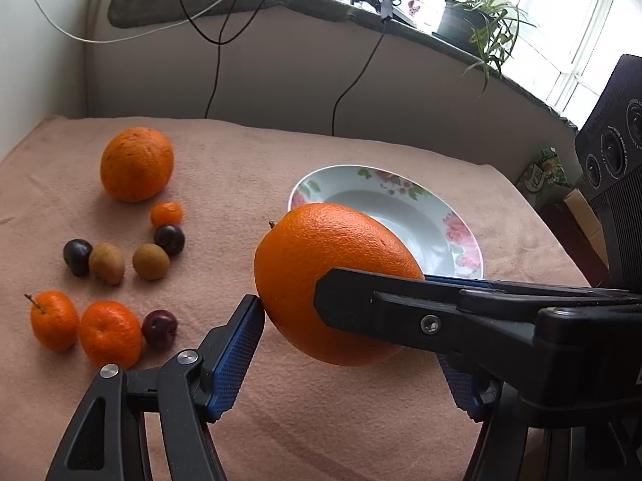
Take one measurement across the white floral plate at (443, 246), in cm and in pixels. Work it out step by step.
Physical span: about 18.0 cm
Edge pixels: (306, 175), (481, 256)
Span in the image = sqrt((481 - 306)^2 + (256 - 175)^2) = 193 px
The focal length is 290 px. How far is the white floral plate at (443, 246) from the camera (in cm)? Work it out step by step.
Distance = focal length * physical span / span in the image = 290 * 18.0 / 193 = 27.0 cm
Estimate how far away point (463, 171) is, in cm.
47.2
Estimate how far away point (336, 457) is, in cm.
12.3
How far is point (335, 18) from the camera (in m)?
0.401
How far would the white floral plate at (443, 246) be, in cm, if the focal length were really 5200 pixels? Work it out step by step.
Distance = focal length * physical span / span in the image = 5200 * 18.0 / 193 = 485.0 cm
